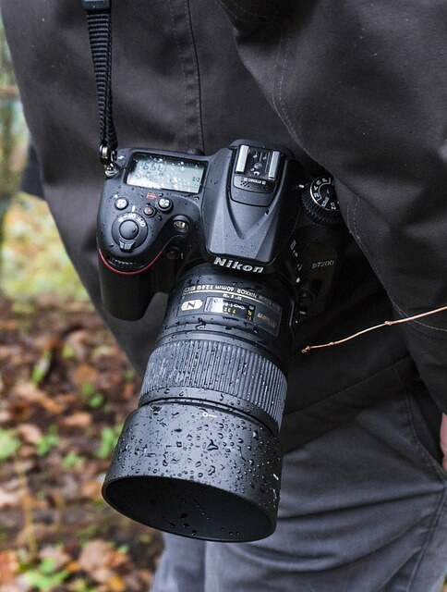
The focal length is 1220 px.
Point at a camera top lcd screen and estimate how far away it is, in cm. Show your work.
Pixel: (165, 173)
Edges: (129, 170), (202, 177)
Apparent size = √((202 - 129)² + (177 - 170)²) = 73 px
Physical size ≈ 4.0 cm
Distance from the camera = focal length × physical size / apparent size = 1220 × 4.0 / 73 = 66.8 cm
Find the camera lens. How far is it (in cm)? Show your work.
Pixel: (211, 413)
Edges: (183, 535), (238, 263)
Apparent size = √((238 - 183)² + (535 - 263)²) = 278 px
Physical size ≈ 14.0 cm
Distance from the camera = focal length × physical size / apparent size = 1220 × 14.0 / 278 = 61.4 cm
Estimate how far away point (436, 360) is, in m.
0.622
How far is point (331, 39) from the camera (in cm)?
54.3
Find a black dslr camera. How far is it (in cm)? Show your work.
Pixel: (213, 326)
Edges: (197, 536), (230, 145)
Apparent size = √((230 - 197)² + (536 - 145)²) = 392 px
Physical size ≈ 20.4 cm
Distance from the camera = focal length × physical size / apparent size = 1220 × 20.4 / 392 = 63.5 cm
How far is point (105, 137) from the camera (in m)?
0.676
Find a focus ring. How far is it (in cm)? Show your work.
Pixel: (217, 373)
Edges: (151, 358), (285, 388)
Apparent size = √((285 - 151)² + (388 - 358)²) = 137 px
Physical size ≈ 7.0 cm
Distance from the camera = focal length × physical size / apparent size = 1220 × 7.0 / 137 = 62.3 cm
